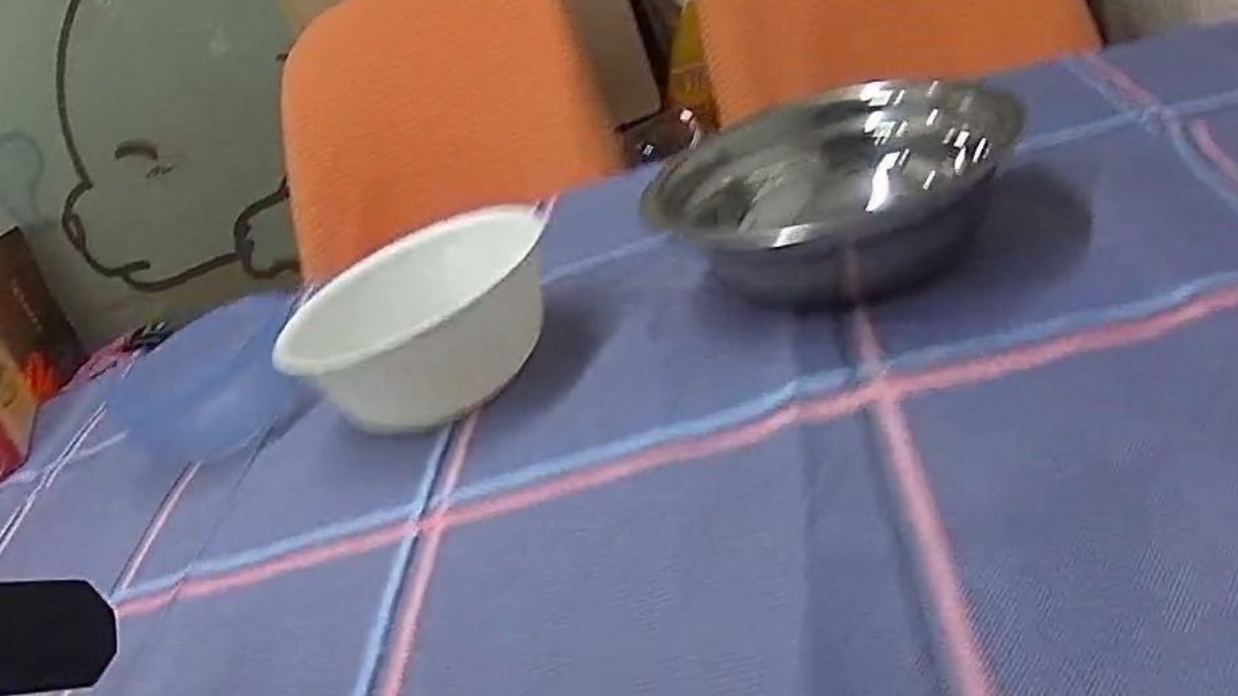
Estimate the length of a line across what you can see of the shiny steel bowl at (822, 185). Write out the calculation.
True span: about 10.9 cm
Edge pixels: (688, 241), (1012, 149)
Apparent span = sqrt((1012 - 688)^2 + (241 - 149)^2) = 337 px
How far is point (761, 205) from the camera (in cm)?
38.0
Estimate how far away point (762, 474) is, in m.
0.276
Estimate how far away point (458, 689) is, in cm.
24.2
